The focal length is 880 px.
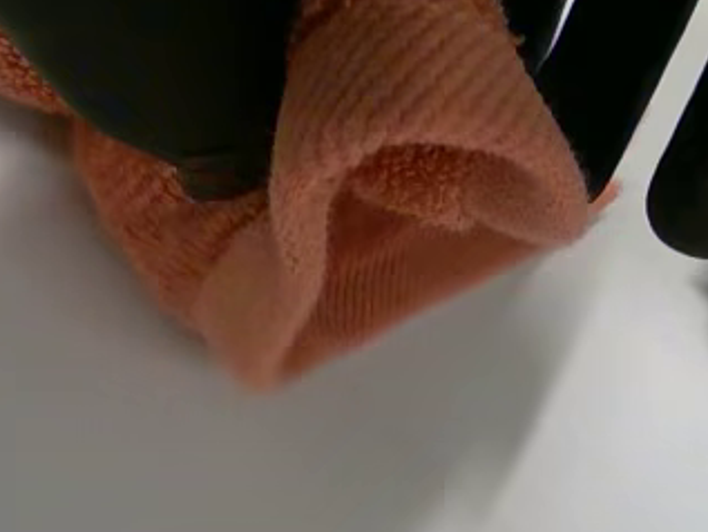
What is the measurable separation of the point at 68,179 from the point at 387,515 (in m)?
0.074

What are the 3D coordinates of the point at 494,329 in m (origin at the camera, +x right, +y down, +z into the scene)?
(0.028, 0.013, 0.176)

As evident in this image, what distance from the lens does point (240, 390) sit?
0.143 meters

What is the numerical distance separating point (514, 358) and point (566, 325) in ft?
0.065

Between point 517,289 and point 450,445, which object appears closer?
point 450,445

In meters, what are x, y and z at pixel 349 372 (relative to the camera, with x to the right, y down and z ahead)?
(0.000, 0.018, 0.153)

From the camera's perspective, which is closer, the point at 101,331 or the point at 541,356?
the point at 101,331

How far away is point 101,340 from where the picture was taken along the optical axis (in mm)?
136

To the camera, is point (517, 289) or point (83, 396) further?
point (517, 289)

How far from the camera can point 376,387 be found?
154 millimetres

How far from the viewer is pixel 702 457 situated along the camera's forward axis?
7.30 inches

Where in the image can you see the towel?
(400, 126)

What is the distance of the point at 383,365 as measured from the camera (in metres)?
0.157

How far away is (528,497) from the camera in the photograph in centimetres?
15.7

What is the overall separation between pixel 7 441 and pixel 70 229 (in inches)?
1.37

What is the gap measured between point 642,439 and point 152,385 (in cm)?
10.1

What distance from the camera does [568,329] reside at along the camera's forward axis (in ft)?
0.613

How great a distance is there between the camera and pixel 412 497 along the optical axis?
0.146m
